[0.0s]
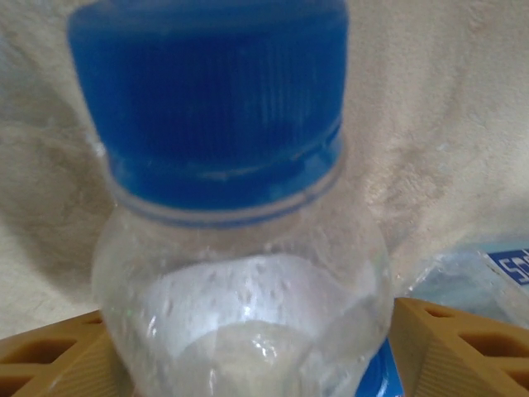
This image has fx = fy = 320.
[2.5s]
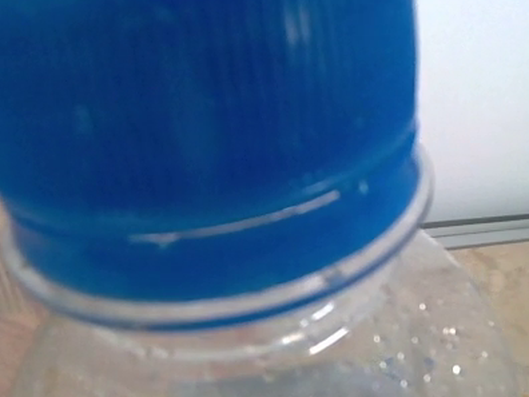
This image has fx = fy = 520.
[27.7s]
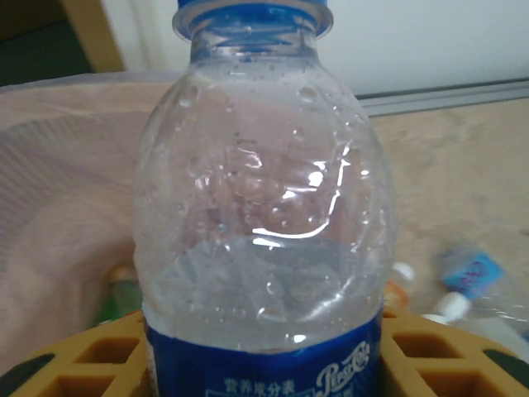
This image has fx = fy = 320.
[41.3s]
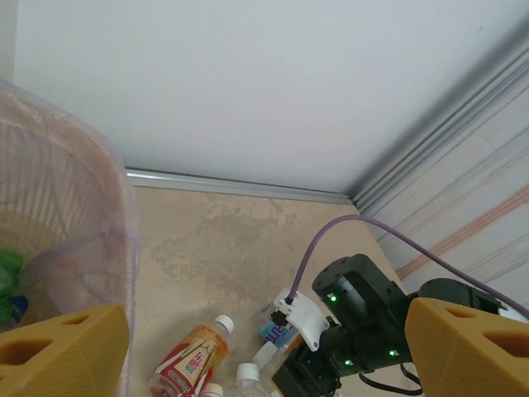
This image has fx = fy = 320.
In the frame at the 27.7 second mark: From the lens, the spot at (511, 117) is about 638 mm away.
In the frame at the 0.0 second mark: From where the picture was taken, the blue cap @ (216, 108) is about 62 mm away.
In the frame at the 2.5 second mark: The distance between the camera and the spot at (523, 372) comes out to 608 mm.
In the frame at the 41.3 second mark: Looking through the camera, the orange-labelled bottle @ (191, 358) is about 394 mm away.
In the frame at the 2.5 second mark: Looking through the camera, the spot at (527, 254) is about 756 mm away.
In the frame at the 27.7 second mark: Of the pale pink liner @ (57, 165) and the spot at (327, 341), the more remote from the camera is the pale pink liner @ (57, 165).
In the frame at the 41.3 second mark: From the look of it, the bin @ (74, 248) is 242 mm from the camera.
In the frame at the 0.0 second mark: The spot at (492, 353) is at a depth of 71 mm.
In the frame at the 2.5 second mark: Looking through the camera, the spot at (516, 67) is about 655 mm away.
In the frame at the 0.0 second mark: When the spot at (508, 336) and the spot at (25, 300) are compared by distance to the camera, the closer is the spot at (508, 336).
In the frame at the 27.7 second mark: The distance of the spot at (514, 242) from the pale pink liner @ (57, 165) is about 632 mm.
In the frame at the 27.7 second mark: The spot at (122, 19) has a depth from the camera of 442 mm.
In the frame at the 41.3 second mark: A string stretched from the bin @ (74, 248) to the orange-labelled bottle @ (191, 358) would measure 227 mm.
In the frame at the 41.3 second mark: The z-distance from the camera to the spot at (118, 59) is 507 mm.
